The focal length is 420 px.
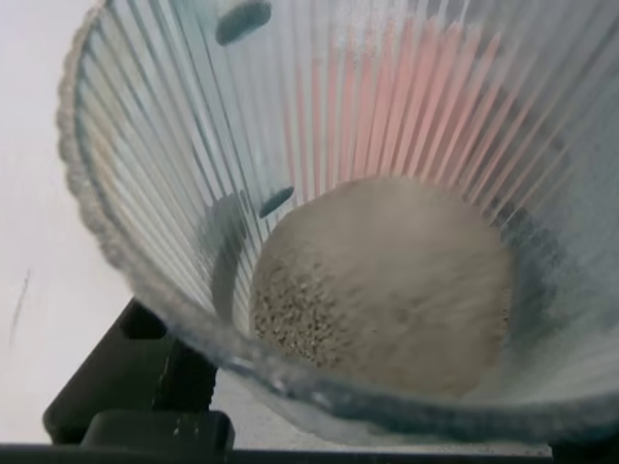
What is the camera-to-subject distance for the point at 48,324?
1.274ft

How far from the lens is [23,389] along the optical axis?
0.417 metres

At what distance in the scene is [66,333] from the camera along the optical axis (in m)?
0.398

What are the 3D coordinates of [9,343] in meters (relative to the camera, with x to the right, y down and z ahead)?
(-0.272, 0.101, 0.388)

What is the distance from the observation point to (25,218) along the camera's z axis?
1.147 ft

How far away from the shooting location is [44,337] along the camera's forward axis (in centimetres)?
39.4

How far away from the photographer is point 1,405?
1.373ft

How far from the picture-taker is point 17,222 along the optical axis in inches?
13.78

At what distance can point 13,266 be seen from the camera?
1.179 feet

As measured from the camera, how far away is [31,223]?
0.351m
